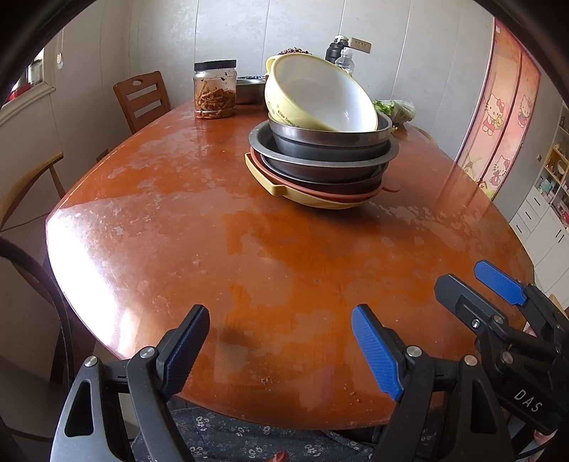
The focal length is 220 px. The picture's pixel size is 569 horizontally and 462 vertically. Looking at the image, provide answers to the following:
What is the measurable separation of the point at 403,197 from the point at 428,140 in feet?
1.79

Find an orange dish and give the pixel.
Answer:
(302, 190)

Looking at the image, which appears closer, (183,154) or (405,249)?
(405,249)

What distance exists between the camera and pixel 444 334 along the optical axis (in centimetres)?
12.7

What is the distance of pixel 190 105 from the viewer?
508mm

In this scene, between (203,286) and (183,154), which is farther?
(183,154)

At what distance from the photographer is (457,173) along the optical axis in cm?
38.9

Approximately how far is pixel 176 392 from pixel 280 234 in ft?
0.47

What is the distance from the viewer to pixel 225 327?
12.4 cm

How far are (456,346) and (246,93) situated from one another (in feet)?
2.14

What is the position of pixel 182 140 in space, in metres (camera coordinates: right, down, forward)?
(-0.169, -0.183, 0.311)

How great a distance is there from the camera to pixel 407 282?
16.0cm

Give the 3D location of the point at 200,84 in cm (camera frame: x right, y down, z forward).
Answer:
(-17.1, -34.2, 33.6)

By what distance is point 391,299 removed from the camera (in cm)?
14.8

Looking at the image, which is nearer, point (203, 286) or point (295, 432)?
point (203, 286)

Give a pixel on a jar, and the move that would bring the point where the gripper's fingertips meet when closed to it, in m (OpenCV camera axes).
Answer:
(215,89), offset (-0.137, -0.363, 0.218)

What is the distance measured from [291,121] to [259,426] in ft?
0.99

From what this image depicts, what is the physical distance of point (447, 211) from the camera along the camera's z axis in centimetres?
25.0

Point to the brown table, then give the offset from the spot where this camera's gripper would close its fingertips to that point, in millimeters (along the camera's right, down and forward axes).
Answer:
(249, 249), offset (-25, -34, 37)

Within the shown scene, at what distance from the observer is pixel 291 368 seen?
112 mm

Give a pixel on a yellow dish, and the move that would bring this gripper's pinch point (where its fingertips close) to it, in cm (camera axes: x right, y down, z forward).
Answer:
(320, 203), offset (3.2, -7.3, 4.9)

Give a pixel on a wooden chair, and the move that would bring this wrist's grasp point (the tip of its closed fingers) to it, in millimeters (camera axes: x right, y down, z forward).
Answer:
(142, 100), offset (-735, -815, 642)

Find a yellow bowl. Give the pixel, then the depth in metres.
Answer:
[320, 94], 0.180 metres
